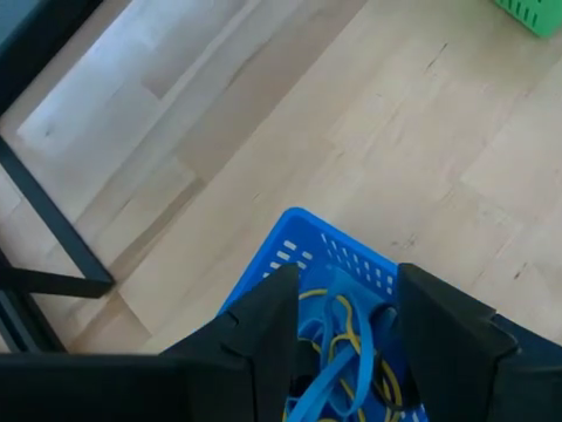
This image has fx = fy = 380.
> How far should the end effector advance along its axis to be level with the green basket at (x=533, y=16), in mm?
168 mm
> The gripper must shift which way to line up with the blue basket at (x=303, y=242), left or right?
left
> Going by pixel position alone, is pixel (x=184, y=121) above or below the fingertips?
above
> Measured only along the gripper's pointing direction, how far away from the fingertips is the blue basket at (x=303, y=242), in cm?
10.6 cm
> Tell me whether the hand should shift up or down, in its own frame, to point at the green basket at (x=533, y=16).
up
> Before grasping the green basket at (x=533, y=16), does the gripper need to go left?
nope
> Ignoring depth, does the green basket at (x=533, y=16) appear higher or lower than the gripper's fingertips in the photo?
higher
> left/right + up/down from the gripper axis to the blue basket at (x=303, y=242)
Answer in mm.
15 mm left, 35 mm down
